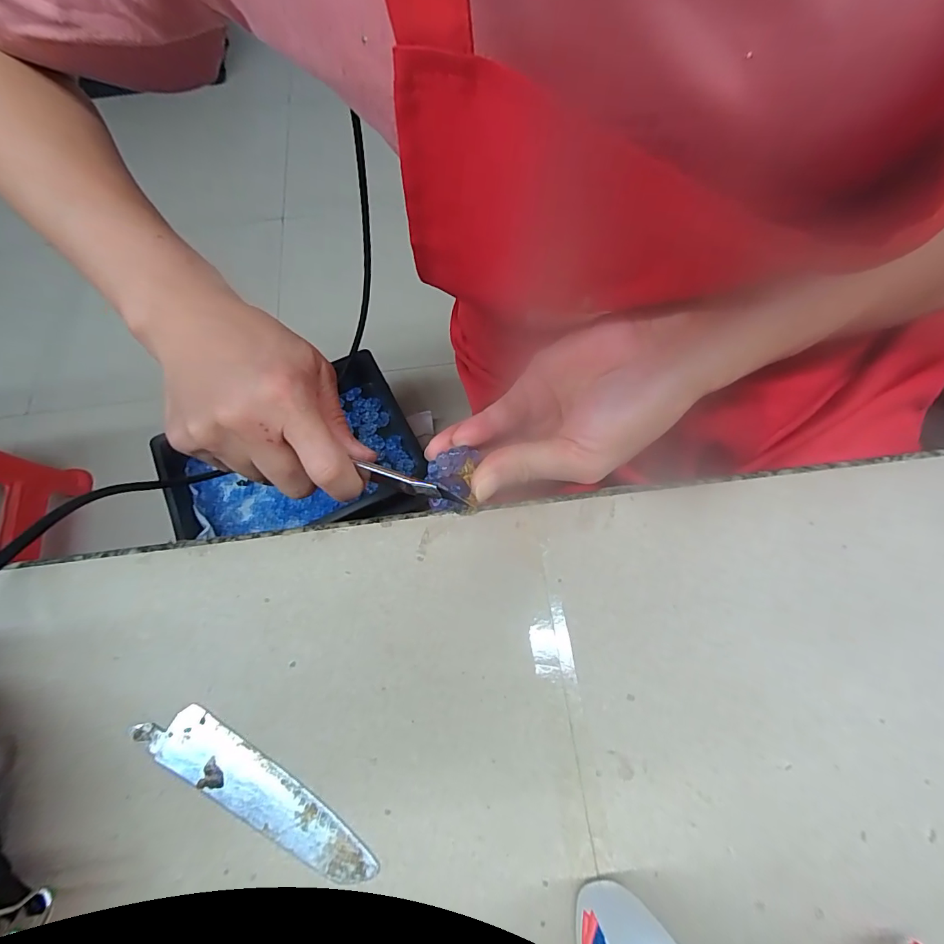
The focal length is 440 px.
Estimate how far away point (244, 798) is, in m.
0.16
